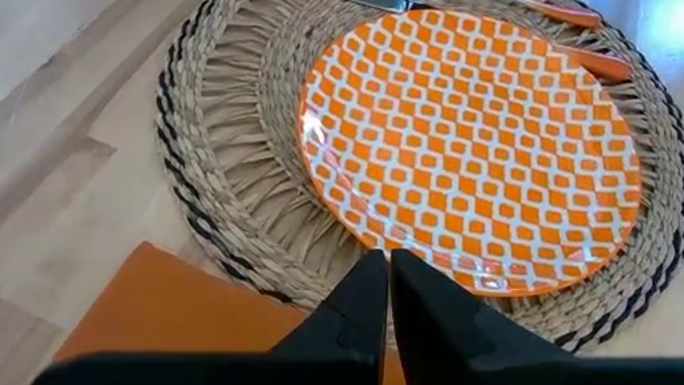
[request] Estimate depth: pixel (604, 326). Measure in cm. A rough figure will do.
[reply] 24 cm.
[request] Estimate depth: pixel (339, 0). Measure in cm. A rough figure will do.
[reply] 35 cm.
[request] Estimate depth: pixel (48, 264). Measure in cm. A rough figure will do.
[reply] 23 cm.
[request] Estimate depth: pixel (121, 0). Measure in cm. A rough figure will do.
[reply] 33 cm.
